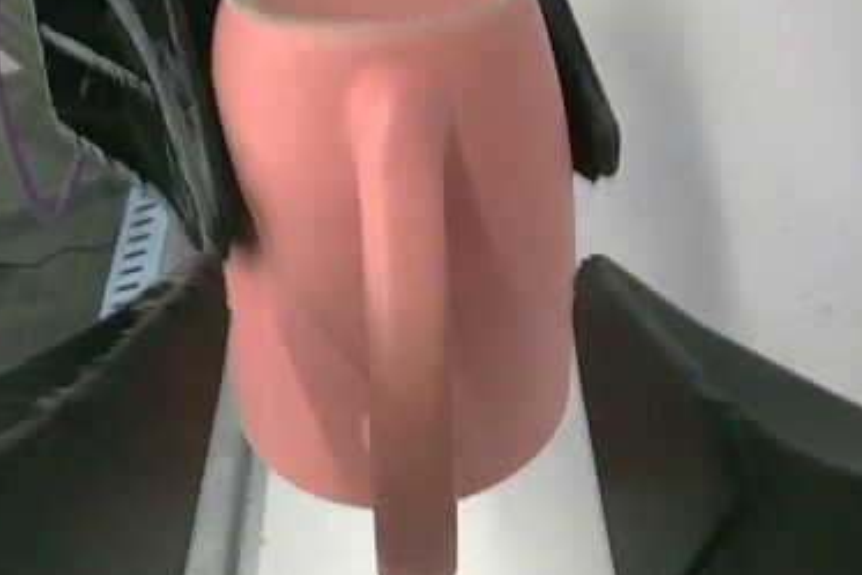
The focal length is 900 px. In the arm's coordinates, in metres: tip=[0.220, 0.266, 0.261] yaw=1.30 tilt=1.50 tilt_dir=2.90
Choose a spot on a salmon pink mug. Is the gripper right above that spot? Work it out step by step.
Salmon pink mug: at (384, 68)
Going straight down, the gripper lands at: (401, 274)
Error right in the image ~ 0.005 m
Error up in the image ~ 0.025 m
Image right, in the arm's axes = (cos(yaw), sin(yaw)) = (cos(1.30), sin(1.30)) = (0.267, 0.964)
Image up, in the arm's axes = (-sin(yaw), cos(yaw)) = (-0.964, 0.267)
Move = error right * image right + error up * image up = 0.005 * (0.267, 0.964) + 0.025 * (-0.964, 0.267) = (-0.023, 0.011) m
Goal = tip + move = (0.220, 0.266) + (-0.023, 0.011) = (0.197, 0.277) m
Distance to move = sqrt((-0.023)**2 + 0.011**2) = 0.025 m
Lined up (within 0.02 m)? 0.025 >= 0.02, so no
